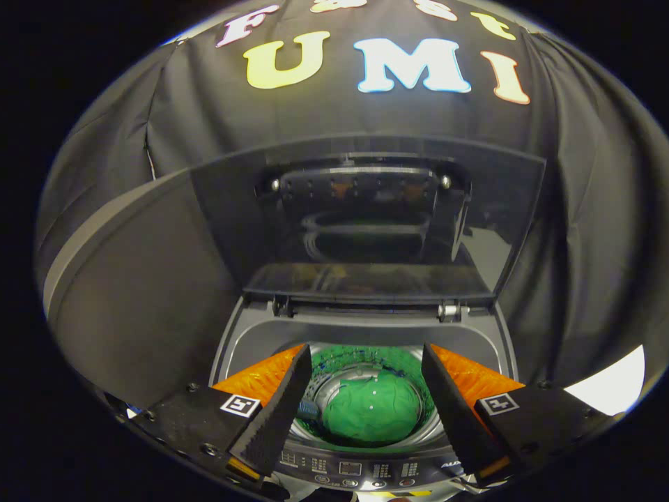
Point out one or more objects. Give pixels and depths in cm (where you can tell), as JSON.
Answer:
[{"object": "round metal drum", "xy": [364, 376]}, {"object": "curved control panel", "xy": [350, 470]}, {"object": "top-loading grey washing machine", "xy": [364, 328], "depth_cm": 27.5}]

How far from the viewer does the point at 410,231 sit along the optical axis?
0.684ft

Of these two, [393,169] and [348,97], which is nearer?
[393,169]

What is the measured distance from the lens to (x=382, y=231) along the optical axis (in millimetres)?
216

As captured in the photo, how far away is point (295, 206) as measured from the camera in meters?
0.214

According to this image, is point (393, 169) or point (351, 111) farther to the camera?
point (351, 111)

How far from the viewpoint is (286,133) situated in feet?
2.168

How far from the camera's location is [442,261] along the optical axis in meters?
0.226

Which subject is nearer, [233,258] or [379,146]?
[379,146]

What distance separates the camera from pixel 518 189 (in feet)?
0.514

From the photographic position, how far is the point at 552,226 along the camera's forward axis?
1.782 ft

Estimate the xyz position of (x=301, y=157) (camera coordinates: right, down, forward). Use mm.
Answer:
(-32, -94, 184)

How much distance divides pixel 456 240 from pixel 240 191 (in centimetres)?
22.8

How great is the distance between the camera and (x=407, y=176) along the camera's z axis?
174 millimetres

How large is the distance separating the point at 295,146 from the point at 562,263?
0.891m

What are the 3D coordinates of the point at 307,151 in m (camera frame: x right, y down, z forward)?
(-0.026, -0.098, 0.181)

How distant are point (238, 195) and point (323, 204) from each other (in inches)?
3.66

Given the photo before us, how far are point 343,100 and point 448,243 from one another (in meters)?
0.654
